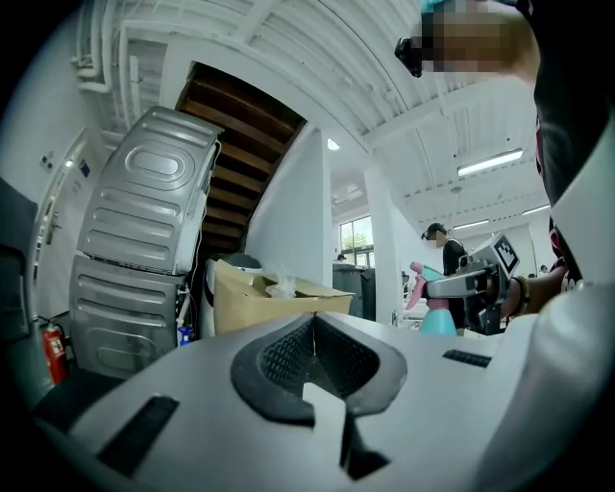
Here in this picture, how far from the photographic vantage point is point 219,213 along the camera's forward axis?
180.6 cm

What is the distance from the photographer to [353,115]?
4.294ft

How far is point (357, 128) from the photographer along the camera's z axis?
1472mm

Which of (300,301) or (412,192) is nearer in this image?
(300,301)

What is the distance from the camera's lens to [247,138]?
1276 millimetres

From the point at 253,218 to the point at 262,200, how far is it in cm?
40.8

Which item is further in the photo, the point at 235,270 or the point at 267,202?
the point at 267,202

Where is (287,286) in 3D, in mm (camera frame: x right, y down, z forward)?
(-96, 194, 632)

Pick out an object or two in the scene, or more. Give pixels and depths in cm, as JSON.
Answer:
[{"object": "bottle", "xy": [437, 308], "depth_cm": 16.0}]

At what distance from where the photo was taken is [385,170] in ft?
5.944

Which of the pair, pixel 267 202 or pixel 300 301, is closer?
pixel 300 301

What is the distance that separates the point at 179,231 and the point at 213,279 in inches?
28.55

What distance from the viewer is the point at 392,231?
1451mm

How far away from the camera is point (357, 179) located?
109.23 inches

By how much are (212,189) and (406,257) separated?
18.075ft

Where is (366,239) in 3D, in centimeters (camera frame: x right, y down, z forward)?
(169.9, -11.9, 411.4)

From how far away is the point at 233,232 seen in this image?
83.09 inches

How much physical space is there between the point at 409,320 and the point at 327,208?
138.6 centimetres
